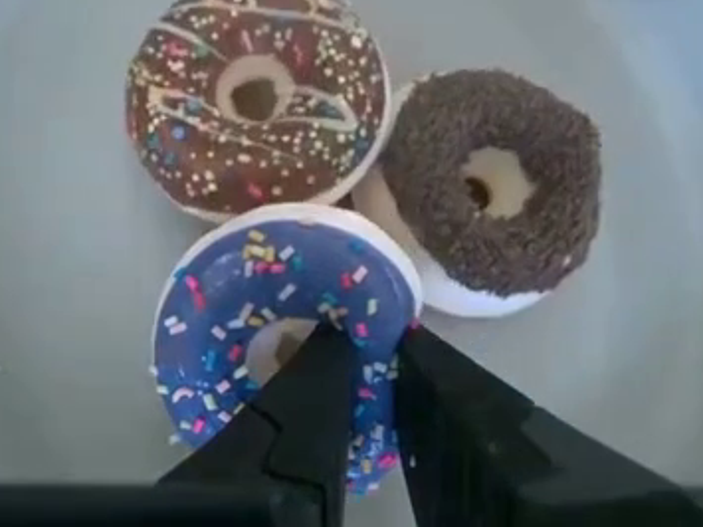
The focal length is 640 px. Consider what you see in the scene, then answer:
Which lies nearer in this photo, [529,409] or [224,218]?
[529,409]

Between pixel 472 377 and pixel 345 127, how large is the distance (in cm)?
5.0

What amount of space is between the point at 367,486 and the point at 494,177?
6.0 centimetres

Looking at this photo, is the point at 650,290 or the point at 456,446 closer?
the point at 456,446

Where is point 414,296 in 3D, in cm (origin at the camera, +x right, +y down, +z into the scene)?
(1.0, 0.5, 10.2)

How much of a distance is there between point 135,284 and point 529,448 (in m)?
0.081

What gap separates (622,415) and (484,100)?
0.072m

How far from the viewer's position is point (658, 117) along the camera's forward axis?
0.157 meters

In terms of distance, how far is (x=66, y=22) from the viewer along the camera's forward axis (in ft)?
0.408

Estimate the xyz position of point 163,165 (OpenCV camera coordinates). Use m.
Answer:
(-0.032, -0.017, 0.108)

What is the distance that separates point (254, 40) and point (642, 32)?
0.098 meters

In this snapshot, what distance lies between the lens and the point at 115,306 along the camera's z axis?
0.118 metres

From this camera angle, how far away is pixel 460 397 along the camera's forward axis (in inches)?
3.03

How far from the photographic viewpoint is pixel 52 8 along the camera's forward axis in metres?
0.124

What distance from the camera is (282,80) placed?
11.3 centimetres

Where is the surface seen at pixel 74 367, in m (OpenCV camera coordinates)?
(-0.051, 0.019, 0.113)

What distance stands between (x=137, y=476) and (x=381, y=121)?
7.7 cm

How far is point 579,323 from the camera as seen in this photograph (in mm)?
144

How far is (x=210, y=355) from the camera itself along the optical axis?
0.099 meters

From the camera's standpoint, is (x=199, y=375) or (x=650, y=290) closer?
(x=199, y=375)

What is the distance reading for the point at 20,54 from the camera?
4.74 inches

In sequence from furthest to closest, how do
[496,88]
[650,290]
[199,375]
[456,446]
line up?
1. [650,290]
2. [496,88]
3. [199,375]
4. [456,446]

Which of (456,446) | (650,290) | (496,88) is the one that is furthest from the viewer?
(650,290)
